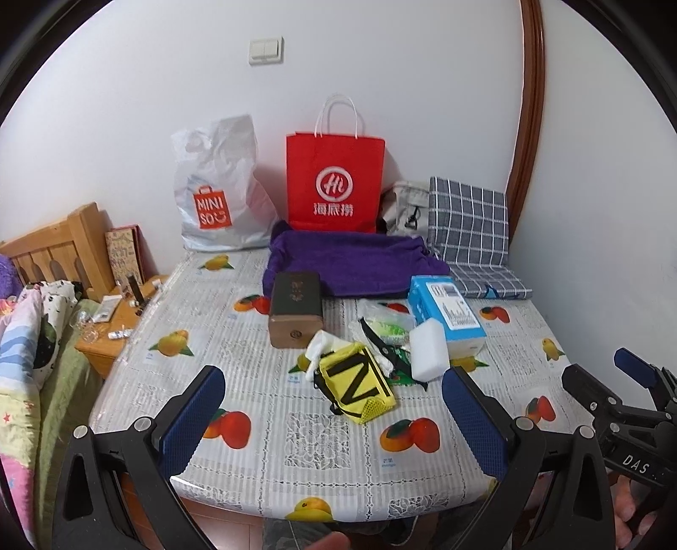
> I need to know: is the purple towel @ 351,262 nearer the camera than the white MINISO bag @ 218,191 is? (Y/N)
N.
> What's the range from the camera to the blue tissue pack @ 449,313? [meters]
Approx. 0.399 meters.
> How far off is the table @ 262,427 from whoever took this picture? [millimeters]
Approx. 291 millimeters.
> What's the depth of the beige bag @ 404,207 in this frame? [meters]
Approx. 0.638 meters.
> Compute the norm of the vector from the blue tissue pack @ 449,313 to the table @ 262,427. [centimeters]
Approx. 33.0 centimeters.
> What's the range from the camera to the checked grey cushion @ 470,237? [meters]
Approx. 0.601 meters.
